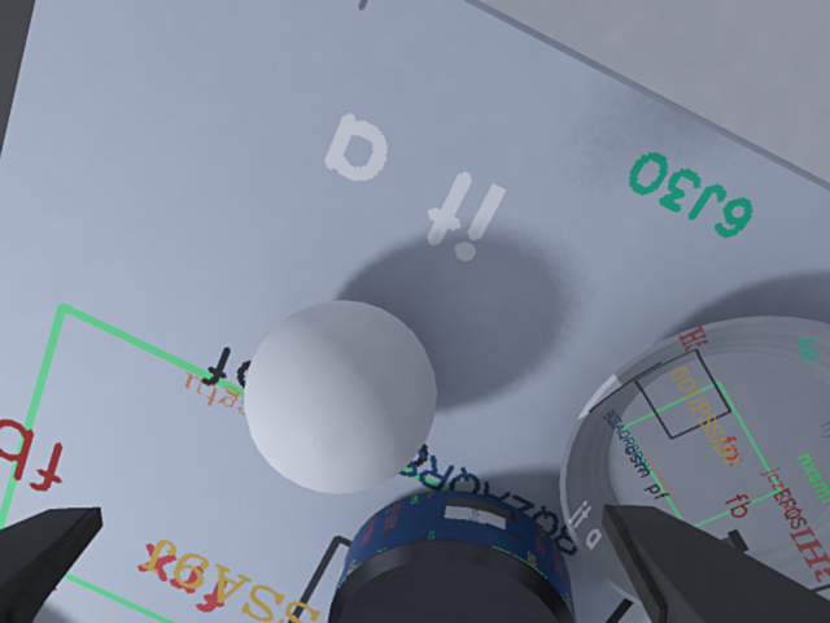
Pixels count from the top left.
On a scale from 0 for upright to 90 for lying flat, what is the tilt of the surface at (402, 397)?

Around 38°.

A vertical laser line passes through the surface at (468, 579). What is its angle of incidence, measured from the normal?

Around 0°.

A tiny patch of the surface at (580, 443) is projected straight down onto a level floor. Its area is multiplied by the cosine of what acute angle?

Around 43°.

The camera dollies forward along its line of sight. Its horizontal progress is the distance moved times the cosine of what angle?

Around 69°.

